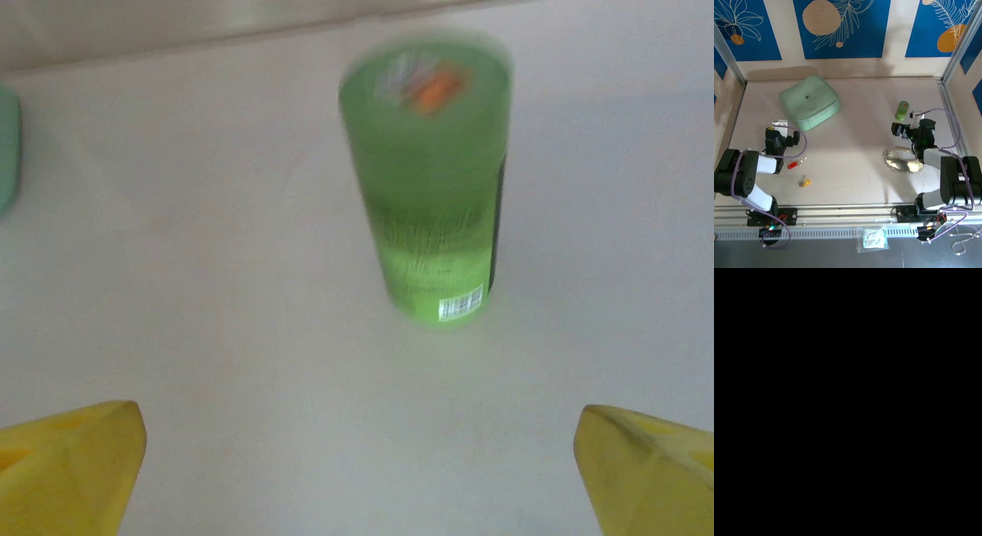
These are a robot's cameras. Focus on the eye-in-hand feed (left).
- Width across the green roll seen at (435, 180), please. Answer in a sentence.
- The breadth of the green roll seen at (435, 180) is about 4.6cm.
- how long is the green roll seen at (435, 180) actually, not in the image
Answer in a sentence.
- The longest measurement of the green roll seen at (435, 180) is around 10.9cm.
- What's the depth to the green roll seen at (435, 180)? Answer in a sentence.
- The picture puts the green roll seen at (435, 180) at a depth of 12.2cm.
